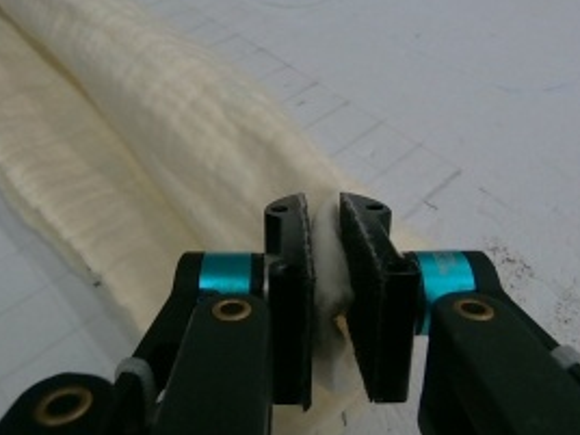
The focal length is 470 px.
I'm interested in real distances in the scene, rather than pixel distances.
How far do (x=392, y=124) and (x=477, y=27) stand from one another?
0.102m

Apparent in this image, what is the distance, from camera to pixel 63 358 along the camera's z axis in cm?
13.1

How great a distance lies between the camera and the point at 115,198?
16.0cm

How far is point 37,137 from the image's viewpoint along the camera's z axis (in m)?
0.182

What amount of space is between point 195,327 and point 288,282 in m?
0.017

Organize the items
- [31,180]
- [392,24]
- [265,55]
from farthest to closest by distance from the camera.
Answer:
[392,24]
[265,55]
[31,180]

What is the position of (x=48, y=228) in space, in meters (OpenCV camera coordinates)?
(-0.082, 0.004, 0.157)

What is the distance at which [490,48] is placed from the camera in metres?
0.244

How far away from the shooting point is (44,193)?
16.2cm

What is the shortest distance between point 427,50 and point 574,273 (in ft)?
0.443

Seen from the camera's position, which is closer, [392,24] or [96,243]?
[96,243]

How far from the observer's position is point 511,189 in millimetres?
180

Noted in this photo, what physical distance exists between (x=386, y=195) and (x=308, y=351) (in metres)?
0.108

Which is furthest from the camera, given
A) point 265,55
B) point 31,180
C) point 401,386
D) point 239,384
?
point 265,55

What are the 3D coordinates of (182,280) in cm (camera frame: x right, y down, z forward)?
(-1.8, 1.1, 8.0)

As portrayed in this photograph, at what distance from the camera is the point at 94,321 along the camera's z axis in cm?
13.4

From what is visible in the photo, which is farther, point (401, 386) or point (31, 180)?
point (31, 180)

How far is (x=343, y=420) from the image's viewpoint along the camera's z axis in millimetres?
123

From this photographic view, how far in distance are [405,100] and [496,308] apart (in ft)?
0.519

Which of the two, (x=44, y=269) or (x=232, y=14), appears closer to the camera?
(x=44, y=269)

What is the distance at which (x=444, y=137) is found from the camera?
197 millimetres

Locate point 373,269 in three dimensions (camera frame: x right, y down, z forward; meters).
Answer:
(0.014, 0.009, 0.078)

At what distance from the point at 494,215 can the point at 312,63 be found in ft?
0.372
